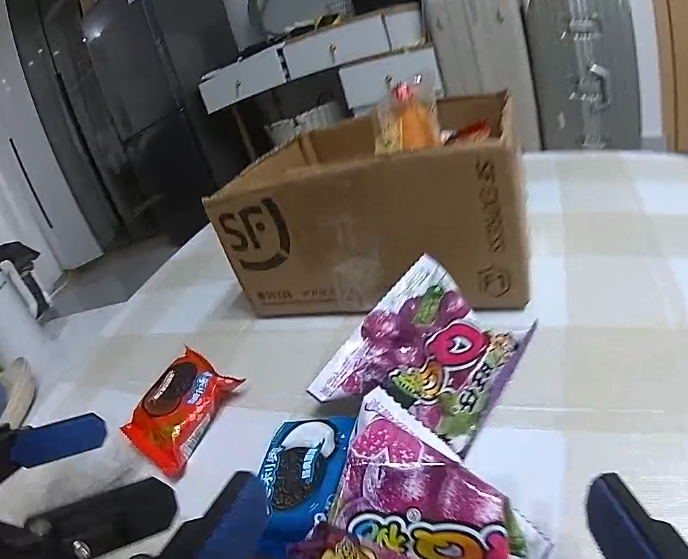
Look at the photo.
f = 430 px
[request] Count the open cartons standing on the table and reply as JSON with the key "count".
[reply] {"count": 1}
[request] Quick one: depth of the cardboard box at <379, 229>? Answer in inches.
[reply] The camera sees the cardboard box at <379, 229> at a depth of 10.5 in.
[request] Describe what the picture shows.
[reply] Several colourful snack packets lie on a checked tabletop in front of an open SF Express carton holding more packaged items, with dark gripper fingers at the edges and furniture in the background.
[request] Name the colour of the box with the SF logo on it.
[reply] Brown
